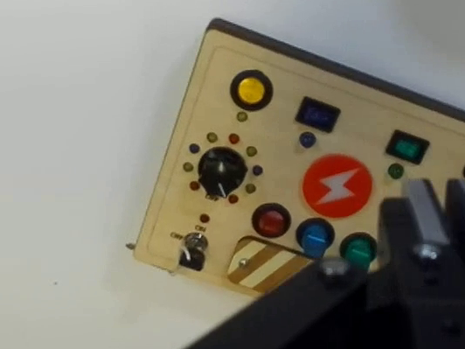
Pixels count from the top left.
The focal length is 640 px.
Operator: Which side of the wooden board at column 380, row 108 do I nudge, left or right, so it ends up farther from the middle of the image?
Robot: left
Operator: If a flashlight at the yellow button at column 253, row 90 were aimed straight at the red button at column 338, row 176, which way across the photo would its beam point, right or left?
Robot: right
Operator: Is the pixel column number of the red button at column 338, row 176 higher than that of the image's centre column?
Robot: yes
